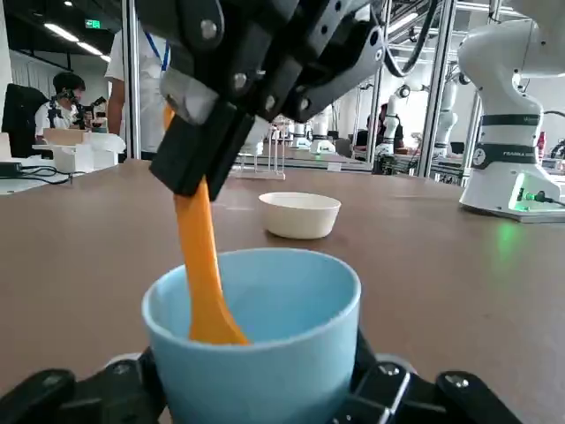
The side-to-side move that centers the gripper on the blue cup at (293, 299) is 12mm to the right.
